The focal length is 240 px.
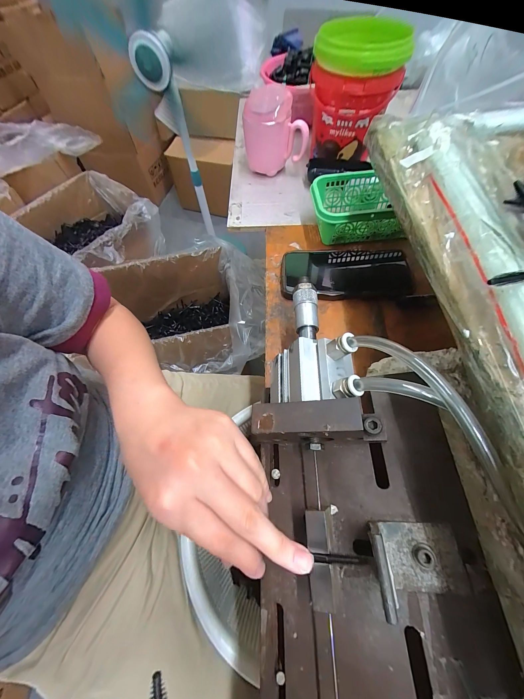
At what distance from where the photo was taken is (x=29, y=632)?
249mm

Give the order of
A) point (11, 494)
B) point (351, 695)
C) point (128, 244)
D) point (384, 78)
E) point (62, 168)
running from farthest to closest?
point (62, 168) > point (128, 244) > point (384, 78) > point (11, 494) > point (351, 695)

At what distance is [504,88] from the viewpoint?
0.846 ft

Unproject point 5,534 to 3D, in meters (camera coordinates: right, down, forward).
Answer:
(-0.170, 0.122, 0.160)

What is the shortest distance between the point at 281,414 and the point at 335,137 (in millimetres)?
463

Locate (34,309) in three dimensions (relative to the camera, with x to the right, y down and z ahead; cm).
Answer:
(-18.9, -3.3, 20.1)

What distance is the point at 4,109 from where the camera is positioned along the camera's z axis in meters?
1.459

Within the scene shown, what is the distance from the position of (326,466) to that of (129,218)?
1024mm

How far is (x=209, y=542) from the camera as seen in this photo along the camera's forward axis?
0.135 metres

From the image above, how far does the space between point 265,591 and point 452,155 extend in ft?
1.194

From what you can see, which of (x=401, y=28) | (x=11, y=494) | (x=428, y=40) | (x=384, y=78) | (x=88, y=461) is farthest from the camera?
(x=428, y=40)

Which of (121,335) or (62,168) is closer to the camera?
(121,335)

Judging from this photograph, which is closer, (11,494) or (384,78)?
(11,494)

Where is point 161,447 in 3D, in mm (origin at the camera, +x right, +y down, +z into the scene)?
(-62, 60, 149)

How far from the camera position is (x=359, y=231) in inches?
13.30

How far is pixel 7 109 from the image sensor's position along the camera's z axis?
4.797 ft

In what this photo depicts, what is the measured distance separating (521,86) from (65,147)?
1.559 meters

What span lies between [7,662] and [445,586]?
0.422 metres

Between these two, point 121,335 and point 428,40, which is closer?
point 121,335

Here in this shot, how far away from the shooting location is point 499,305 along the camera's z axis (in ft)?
0.436

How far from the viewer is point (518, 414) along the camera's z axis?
0.373ft

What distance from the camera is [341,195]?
0.370m

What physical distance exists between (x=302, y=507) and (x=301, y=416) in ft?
0.302
